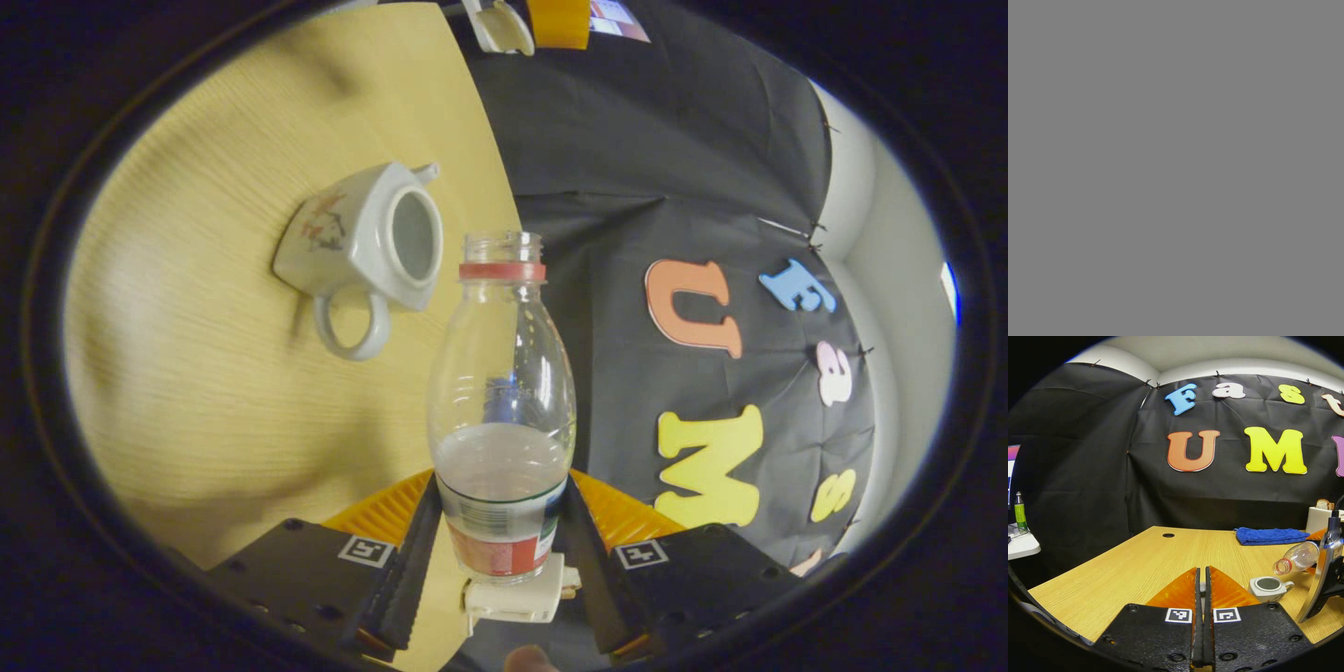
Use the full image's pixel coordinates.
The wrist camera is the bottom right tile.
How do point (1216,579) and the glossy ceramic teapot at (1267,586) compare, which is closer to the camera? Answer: In the depth comparison of point (1216,579) and the glossy ceramic teapot at (1267,586), the closer one is point (1216,579).
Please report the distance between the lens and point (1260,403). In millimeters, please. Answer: The camera sees point (1260,403) at a depth of 610 mm.
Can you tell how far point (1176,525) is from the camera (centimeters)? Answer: From the viewpoint of this photo, point (1176,525) is 81.6 cm away.
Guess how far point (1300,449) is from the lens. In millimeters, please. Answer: Looking through the camera, point (1300,449) is about 537 mm away.
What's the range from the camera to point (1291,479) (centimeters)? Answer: In this image, the depth of point (1291,479) is roughly 57.1 cm.
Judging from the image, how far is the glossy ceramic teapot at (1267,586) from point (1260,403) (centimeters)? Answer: Between the glossy ceramic teapot at (1267,586) and point (1260,403), the distance is 104.3 cm.
